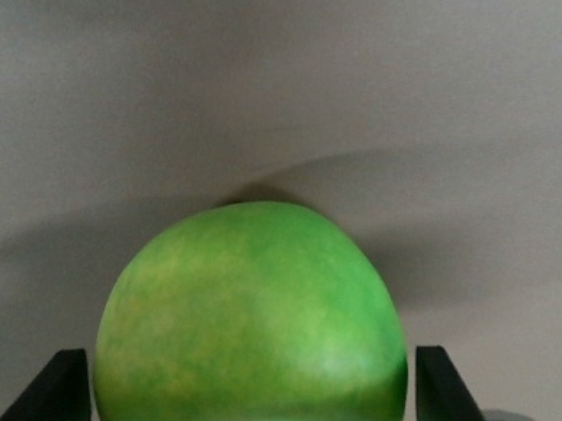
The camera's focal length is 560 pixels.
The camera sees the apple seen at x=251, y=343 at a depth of 12.4 cm.
